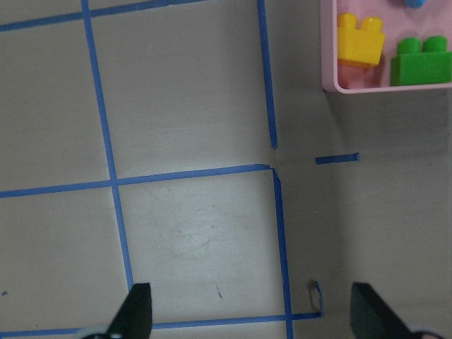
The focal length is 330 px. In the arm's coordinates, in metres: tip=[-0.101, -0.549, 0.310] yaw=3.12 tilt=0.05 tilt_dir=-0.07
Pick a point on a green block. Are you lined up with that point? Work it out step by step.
Green block: pixel (413, 67)
Spot straight below the gripper: (249, 185)
Error right in the image ≈ 0.205 m
Error up in the image ≈ 0.154 m
Image right, in the arm's axes = (cos(yaw), sin(yaw)) = (cos(3.12), sin(3.12)) = (-1.000, 0.022)
Image up, in the arm's axes = (-sin(yaw), cos(yaw)) = (-0.022, -1.000)
Move = error right × image right + error up × image up = 0.205 × (-1.000, 0.022) + 0.154 × (-0.022, -1.000) = (-0.208, -0.149) m
Goal = tip + move = (-0.101, -0.549) + (-0.208, -0.149) = (-0.309, -0.698) m
Distance to move = √((-0.208)² + (-0.149)²) = 0.256 m
Lined up (within 0.02 m)? 0.256 ≥ 0.02, so no
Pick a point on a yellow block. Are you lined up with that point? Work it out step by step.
Yellow block: pixel (360, 45)
Spot straight below the gripper: (249, 185)
Error right in the image ≈ 0.140 m
Error up in the image ≈ 0.183 m
Image right, in the arm's axes = (cos(yaw), sin(yaw)) = (cos(3.12), sin(3.12)) = (-1.000, 0.022)
Image up, in the arm's axes = (-sin(yaw), cos(yaw)) = (-0.022, -1.000)
Move = error right × image right + error up × image up = 0.140 × (-1.000, 0.022) + 0.183 × (-0.022, -1.000) = (-0.144, -0.180) m
Goal = tip + move = (-0.101, -0.549) + (-0.144, -0.180) = (-0.245, -0.729) m
Distance to move = √((-0.144)² + (-0.180)²) = 0.231 m
Lined up (within 0.02 m)? 0.231 ≥ 0.02, so no
